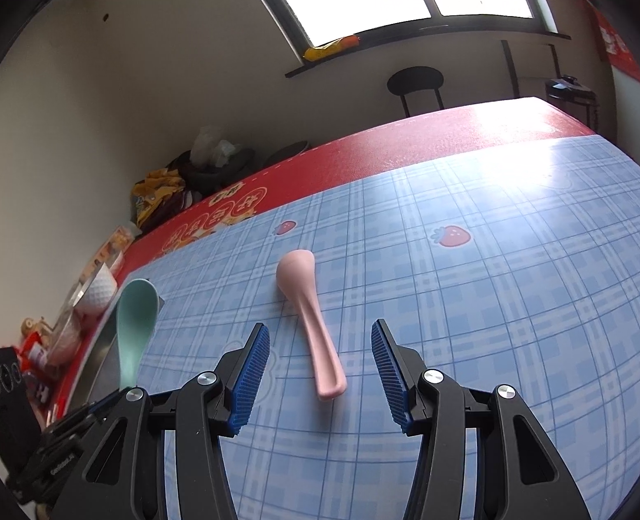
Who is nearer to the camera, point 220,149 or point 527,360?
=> Point 527,360.
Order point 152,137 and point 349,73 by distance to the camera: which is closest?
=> Point 349,73.
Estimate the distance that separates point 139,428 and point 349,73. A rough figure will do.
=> 47 inches.
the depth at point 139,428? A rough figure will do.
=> 2 inches.
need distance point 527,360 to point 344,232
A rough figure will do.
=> 7 inches.
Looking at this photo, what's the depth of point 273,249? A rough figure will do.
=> 11 inches.
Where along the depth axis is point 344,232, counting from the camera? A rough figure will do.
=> 9 inches.
